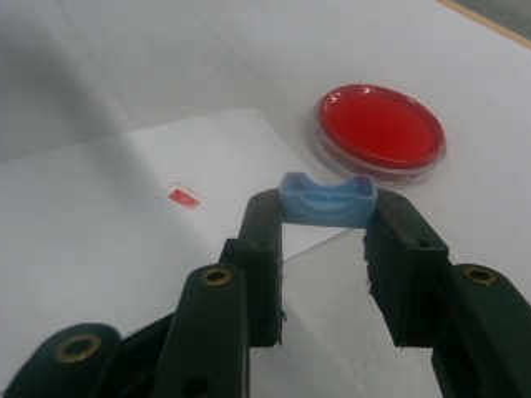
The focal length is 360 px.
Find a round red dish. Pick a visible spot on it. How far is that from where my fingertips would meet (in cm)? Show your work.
Where the fingertips would meet: at (321, 219), depth: about 11.2 cm
Round red dish: at (382, 136), depth: about 20.3 cm
Forward = object depth - fingertip depth = 20.3 - 11.2 = 9.1 cm
Right of the fingertips: about 4.2 cm
Down from the fingertips: about -4.1 cm
Straight-line distance = sqrt(forward^2 + right^2 + down^2) = sqrt(9.1^2 + 4.2^2 + (-4.1)^2) = 10.8 cm
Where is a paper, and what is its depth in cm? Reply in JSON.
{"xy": [98, 218], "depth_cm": 15.4}
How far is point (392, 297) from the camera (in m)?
0.079
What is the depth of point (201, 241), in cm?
15.4
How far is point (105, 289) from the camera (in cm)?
13.4
